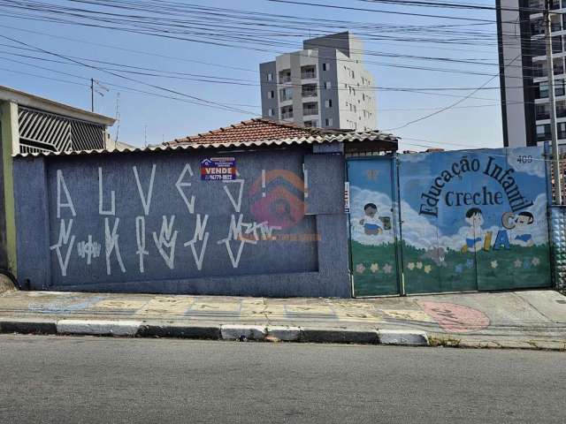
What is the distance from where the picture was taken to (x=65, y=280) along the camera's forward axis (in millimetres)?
9938

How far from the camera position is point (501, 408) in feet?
15.0

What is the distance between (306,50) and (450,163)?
6747 centimetres

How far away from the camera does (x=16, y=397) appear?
179 inches

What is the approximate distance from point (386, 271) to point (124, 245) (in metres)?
4.59

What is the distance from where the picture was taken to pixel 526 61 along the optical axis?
190 ft

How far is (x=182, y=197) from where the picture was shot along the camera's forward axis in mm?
9930

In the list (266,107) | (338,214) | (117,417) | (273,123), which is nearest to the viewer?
(117,417)

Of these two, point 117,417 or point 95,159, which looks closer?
point 117,417

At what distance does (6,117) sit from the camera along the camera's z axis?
32.0 ft

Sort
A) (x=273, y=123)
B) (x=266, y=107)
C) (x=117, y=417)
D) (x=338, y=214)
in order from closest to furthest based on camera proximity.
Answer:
1. (x=117, y=417)
2. (x=338, y=214)
3. (x=273, y=123)
4. (x=266, y=107)

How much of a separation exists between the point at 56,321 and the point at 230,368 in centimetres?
318

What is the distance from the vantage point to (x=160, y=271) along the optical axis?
993cm

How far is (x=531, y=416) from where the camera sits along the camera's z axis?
173 inches

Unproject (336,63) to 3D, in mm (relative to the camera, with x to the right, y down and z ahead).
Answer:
(6924, -19285, 73688)

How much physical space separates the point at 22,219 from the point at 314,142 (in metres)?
5.21

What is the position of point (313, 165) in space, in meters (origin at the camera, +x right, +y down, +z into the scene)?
(0.53, -0.80, 9.84)

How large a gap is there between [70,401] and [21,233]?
6189 mm

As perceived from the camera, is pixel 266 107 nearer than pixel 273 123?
No

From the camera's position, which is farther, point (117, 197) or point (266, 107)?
point (266, 107)

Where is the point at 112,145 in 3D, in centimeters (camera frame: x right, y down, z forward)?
(-467, -183, 1562)

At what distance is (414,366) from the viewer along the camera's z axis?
235 inches

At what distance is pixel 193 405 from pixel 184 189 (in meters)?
5.87
